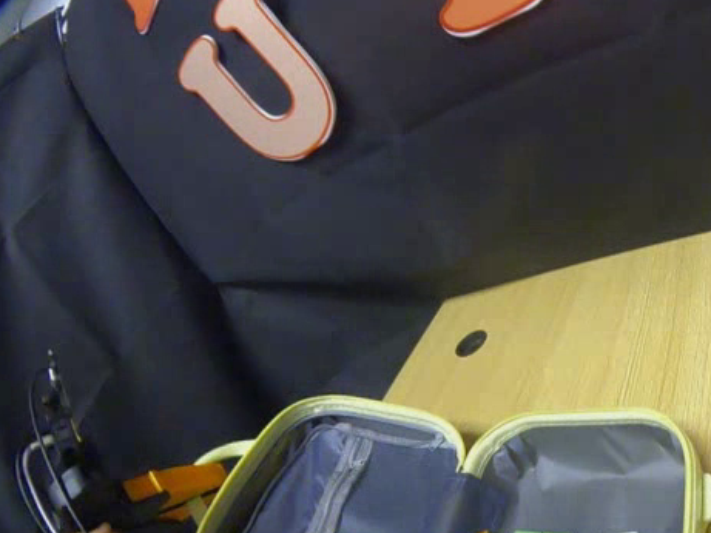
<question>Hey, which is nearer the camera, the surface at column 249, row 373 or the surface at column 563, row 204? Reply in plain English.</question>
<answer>Between the surface at column 249, row 373 and the surface at column 563, row 204, the one that comes first in depth is the surface at column 563, row 204.</answer>
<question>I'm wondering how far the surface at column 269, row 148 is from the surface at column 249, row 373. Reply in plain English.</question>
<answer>The direct distance between the surface at column 249, row 373 and the surface at column 269, row 148 works out to 55.7 cm.</answer>
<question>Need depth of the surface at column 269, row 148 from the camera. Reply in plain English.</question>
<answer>From where the picture was taken, the surface at column 269, row 148 is about 72.9 cm away.</answer>
